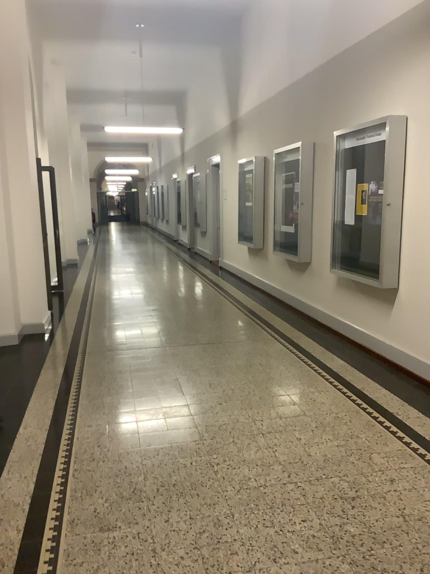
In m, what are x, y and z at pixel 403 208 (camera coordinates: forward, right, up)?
(4.46, 1.63, 0.68)

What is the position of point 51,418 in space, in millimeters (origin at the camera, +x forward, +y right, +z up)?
(3660, -1167, -937)

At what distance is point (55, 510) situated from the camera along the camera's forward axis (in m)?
2.58

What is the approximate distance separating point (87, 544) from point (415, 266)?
3.38 meters

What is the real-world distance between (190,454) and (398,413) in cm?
154

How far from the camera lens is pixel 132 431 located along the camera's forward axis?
136 inches

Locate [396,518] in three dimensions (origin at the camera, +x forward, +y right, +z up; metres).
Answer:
(2.50, 0.87, -1.11)

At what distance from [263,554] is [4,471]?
62.0 inches

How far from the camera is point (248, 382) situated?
4339 mm

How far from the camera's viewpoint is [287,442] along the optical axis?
3.26 meters

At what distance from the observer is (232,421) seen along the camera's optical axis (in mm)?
3590

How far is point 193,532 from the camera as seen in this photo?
239cm

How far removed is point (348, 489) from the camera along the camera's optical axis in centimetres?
274

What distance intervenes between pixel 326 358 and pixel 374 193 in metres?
1.61

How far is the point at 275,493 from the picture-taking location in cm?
270

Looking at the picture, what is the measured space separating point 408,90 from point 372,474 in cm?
310

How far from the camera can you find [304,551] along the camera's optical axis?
2270mm

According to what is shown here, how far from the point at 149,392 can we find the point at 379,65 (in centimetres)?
349
